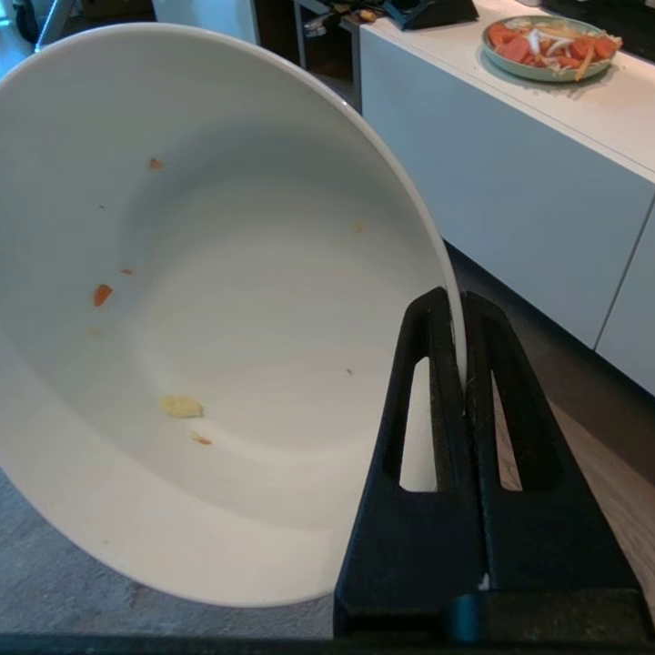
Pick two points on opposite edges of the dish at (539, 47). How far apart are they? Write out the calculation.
Physical size ≈ 18.6 cm
Opposite edges: (482, 43), (614, 53)
Size in the image = √((614 - 482)² + (53 - 43)²) = 132 px
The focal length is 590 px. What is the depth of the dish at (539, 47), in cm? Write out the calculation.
Distance = focal length × physical size / size in the image = 590 × 18.6 / 132 = 83.1 cm
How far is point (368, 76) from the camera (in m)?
1.006
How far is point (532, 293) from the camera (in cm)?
94.3
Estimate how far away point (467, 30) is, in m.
0.940
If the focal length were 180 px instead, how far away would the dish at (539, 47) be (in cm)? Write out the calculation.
Distance = focal length × physical size / size in the image = 180 × 18.6 / 132 = 25.4 cm
